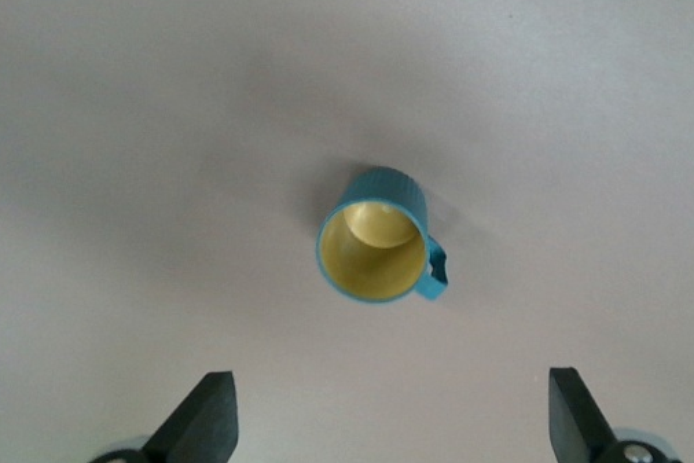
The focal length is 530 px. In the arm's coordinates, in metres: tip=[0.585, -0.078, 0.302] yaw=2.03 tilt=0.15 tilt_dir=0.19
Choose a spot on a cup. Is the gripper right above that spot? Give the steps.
Cup: at (377, 252)
Going straight down, the gripper lands at: (425, 162)
Offset right in the image ≈ -0.043 m
Offset up in the image ≈ -0.077 m
Image right, in the arm's axes = (cos(yaw), sin(yaw)) = (cos(2.03), sin(2.03)) = (-0.443, 0.896)
Image up, in the arm's axes = (-sin(yaw), cos(yaw)) = (-0.896, -0.443)
Move = offset right × image right + offset up × image up = -0.043 × (-0.443, 0.896) + (-0.077) × (-0.896, -0.443) = (0.088, -0.004) m
New position = tip + move = (0.585, -0.078) + (0.088, -0.004) = (0.673, -0.082) m
Distance to move = √(0.088² + (-0.004)²) = 0.088 m
Lined up (within 0.02 m)? 0.088 ≥ 0.02, so no
